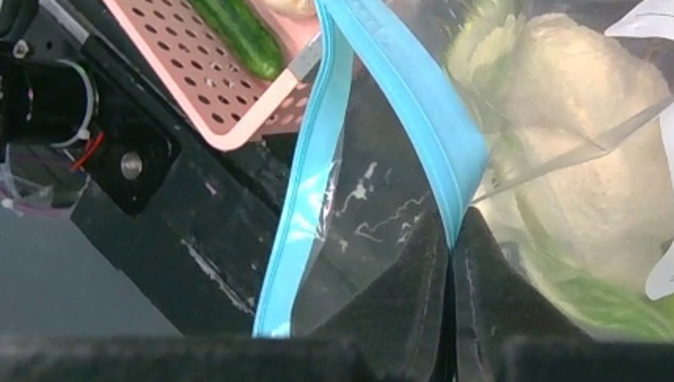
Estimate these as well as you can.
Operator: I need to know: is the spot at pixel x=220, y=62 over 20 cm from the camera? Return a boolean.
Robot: true
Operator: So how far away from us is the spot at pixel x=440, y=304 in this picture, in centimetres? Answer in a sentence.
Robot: Relative to the camera, the spot at pixel x=440, y=304 sits at a depth of 9.3 cm.
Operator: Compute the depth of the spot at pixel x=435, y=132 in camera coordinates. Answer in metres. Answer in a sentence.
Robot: The camera sees the spot at pixel x=435, y=132 at a depth of 0.119 m.
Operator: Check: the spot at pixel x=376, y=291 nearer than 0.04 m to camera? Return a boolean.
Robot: false
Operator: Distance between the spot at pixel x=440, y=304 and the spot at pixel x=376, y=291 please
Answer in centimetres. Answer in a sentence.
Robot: Going straight from the spot at pixel x=440, y=304 to the spot at pixel x=376, y=291 covers 1.0 cm.
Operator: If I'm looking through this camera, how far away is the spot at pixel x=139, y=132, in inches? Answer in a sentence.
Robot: Seen from the camera, the spot at pixel x=139, y=132 lies at a depth of 20.8 in.
